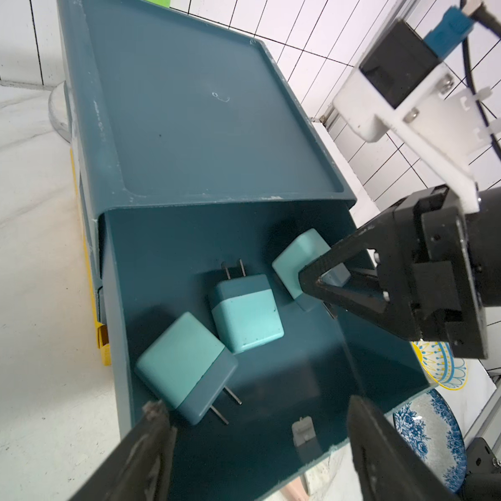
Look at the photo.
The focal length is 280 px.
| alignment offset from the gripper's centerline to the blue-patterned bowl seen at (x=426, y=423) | 25.2 centimeters right, then 30.3 centimeters down |
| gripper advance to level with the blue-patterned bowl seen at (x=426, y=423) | 19.4 centimeters |
